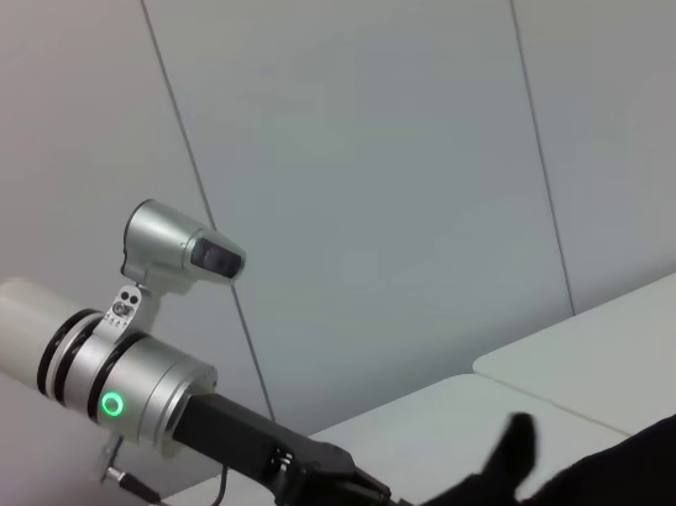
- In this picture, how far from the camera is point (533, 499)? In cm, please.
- It's about 52.6 cm away.
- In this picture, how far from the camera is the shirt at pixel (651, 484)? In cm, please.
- It's about 50.9 cm away.
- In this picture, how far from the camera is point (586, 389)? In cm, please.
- It's about 68.6 cm away.
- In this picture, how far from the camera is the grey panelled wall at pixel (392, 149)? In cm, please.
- It's about 81.5 cm away.
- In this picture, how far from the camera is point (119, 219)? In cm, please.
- It's about 73.4 cm away.
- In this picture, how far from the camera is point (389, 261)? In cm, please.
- It's about 83.3 cm away.
